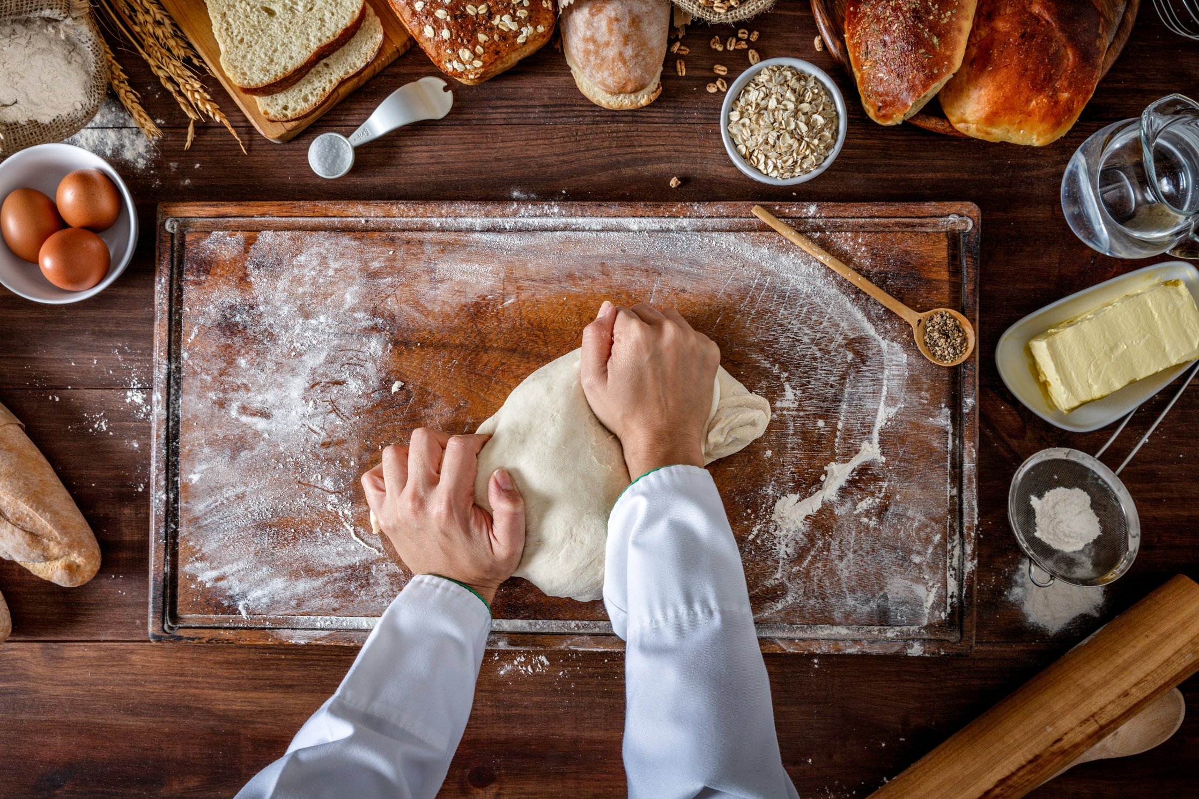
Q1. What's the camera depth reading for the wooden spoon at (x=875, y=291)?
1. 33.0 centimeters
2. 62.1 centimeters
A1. 2

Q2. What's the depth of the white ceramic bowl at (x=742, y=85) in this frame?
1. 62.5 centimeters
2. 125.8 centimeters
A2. 1

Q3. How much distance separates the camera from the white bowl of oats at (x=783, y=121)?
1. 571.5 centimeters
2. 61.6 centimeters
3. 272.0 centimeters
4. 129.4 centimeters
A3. 2

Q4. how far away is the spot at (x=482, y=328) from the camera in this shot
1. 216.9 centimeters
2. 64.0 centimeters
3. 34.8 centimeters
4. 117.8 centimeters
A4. 2

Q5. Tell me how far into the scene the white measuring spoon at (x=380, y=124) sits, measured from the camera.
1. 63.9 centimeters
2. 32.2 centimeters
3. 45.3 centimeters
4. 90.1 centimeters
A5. 1

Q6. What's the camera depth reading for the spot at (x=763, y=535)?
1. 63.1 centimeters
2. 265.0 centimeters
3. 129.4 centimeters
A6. 1

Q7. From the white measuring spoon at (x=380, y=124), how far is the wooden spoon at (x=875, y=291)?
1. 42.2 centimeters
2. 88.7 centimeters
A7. 1

